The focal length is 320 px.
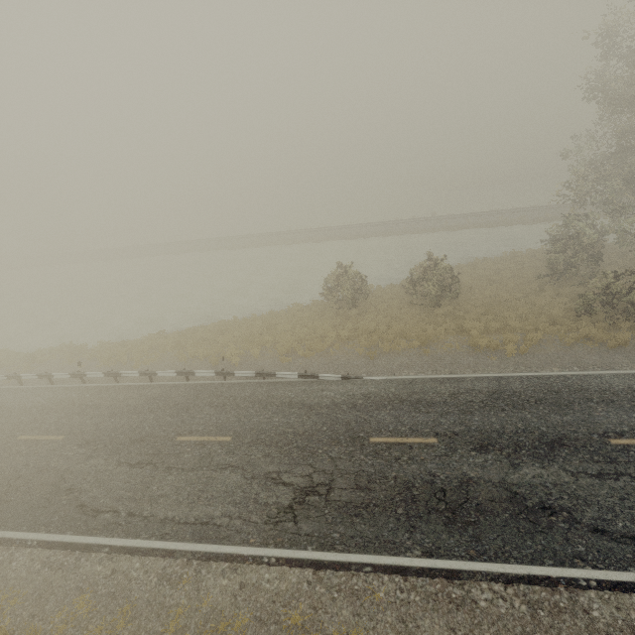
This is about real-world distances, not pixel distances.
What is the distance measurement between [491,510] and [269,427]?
24.9 feet

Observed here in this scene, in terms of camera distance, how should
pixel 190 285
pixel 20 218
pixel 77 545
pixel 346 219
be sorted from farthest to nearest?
pixel 20 218 → pixel 346 219 → pixel 190 285 → pixel 77 545

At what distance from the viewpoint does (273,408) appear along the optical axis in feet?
43.3

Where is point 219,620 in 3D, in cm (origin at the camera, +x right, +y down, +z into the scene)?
(-227, 706, 739)

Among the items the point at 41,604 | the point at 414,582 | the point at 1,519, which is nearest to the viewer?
the point at 414,582

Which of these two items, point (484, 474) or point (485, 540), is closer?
point (485, 540)

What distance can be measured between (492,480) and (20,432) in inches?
733

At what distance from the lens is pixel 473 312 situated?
18.6 m

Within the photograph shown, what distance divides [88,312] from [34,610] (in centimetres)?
2645

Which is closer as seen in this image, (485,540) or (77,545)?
(485,540)

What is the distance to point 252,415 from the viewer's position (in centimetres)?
1298

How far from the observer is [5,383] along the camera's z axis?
18.2m

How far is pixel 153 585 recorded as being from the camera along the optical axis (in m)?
8.20

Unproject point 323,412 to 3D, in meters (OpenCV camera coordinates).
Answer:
(0.26, 3.77, 12.62)

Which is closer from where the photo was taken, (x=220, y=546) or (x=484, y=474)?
(x=220, y=546)

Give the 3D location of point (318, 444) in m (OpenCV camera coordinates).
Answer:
(0.05, 4.47, 11.23)

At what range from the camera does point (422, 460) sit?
10125mm

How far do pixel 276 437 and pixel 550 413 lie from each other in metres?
9.79

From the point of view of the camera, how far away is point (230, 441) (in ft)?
38.9

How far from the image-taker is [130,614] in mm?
7707
